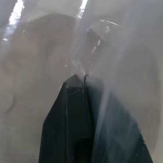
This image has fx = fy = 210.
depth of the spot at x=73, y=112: 2.7 in
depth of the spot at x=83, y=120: 2.6 in
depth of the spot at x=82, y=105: 2.8 in
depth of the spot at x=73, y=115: 2.6 in
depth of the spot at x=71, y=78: 3.6 in
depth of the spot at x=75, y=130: 2.5 in
